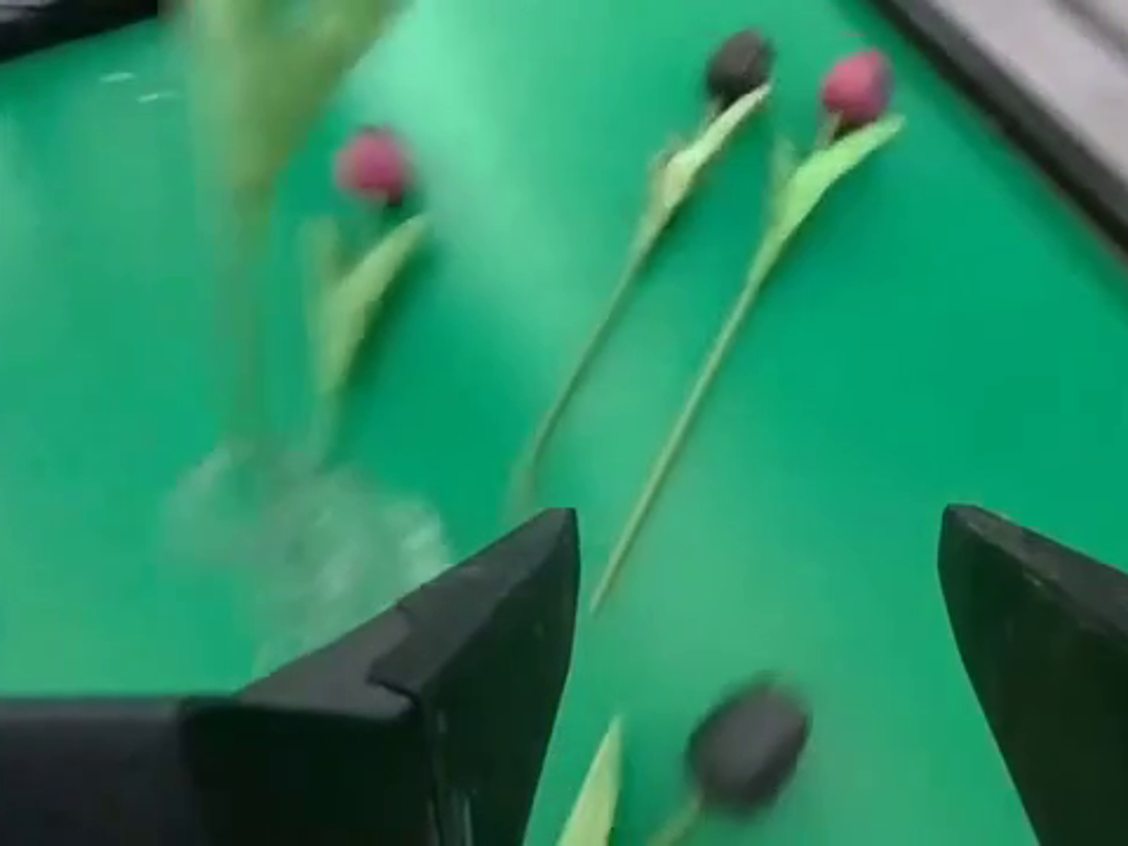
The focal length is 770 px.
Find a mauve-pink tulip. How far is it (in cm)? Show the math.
Location: (858, 81)
Edges: (824, 101), (891, 79)
Apparent size = √((891 − 824)² + (101 − 79)²) = 71 px
Actual size ≈ 3.8 cm
Depth = focal length × actual size ÷ apparent size = 770 × 3.8 ÷ 71 = 41.2 cm
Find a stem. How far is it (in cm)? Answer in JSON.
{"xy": [687, 811], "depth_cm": 27.2}
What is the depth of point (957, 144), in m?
0.42
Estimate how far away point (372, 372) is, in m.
0.37
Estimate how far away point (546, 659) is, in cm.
8.8
